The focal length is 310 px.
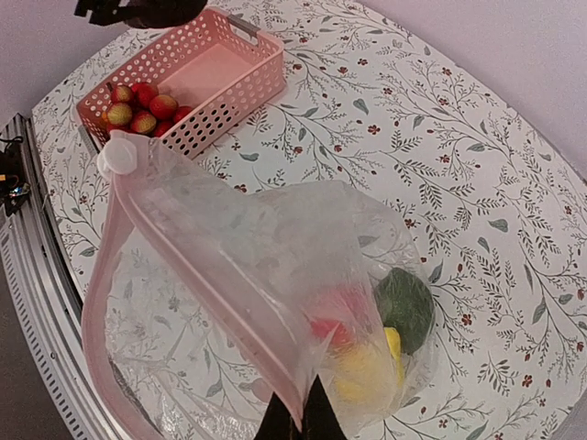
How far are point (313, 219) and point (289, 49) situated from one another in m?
0.32

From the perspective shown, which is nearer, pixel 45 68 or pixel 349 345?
pixel 349 345

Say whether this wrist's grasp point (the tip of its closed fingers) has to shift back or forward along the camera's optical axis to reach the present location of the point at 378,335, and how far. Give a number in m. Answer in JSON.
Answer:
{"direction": "forward", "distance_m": 0.201}

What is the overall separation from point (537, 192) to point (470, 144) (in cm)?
12.6

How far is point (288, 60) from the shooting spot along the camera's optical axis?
47.8 cm

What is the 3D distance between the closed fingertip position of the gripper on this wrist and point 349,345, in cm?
22.3

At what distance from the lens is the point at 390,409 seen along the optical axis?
0.961 feet

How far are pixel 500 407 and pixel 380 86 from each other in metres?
0.48

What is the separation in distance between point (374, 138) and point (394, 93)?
0.10m

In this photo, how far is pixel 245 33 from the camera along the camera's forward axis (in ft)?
1.37

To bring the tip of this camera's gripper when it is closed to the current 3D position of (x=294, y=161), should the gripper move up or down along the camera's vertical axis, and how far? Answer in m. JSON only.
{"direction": "up", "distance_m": 0.126}

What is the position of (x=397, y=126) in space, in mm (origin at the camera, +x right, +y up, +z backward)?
(145, 129, -414)

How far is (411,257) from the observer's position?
349 mm

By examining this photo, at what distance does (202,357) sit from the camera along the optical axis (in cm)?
34.0

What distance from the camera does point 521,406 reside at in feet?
0.88

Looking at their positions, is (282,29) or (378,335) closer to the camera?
(378,335)

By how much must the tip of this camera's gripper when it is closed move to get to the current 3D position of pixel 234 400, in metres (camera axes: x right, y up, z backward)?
(-0.073, -0.162, -0.227)

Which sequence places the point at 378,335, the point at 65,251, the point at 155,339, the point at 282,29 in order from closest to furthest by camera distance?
the point at 378,335 < the point at 155,339 < the point at 65,251 < the point at 282,29

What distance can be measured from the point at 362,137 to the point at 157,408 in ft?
1.48

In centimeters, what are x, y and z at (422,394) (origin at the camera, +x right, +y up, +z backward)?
(14.4, -20.0, -29.4)

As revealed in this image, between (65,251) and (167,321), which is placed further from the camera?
(65,251)

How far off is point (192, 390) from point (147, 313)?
0.12 meters

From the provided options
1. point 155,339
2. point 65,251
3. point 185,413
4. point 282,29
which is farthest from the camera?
point 282,29

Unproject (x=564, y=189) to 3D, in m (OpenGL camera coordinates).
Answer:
(0.417, 0.044, -0.357)

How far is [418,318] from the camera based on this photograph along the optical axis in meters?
0.31

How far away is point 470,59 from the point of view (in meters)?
0.43

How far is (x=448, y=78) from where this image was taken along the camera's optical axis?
441 mm
